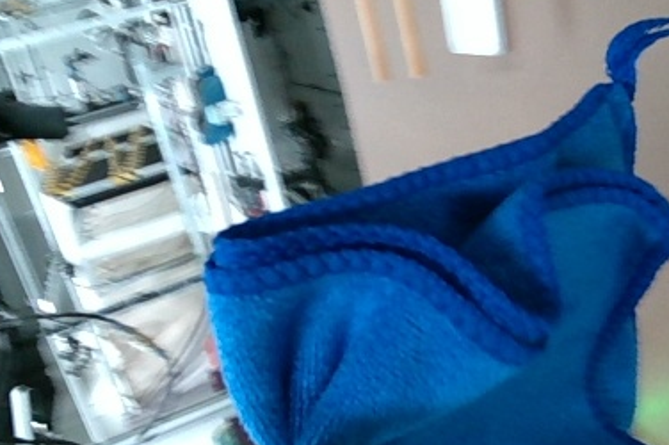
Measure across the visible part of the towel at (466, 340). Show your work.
Actual size ≈ 9.3 cm
Edges: (221, 354), (633, 332)
Size in pixels = √((633 - 221)² + (354 - 332)²) = 413 px
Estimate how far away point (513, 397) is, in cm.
15.5
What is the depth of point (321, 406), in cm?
13.7
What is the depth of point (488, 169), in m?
0.146
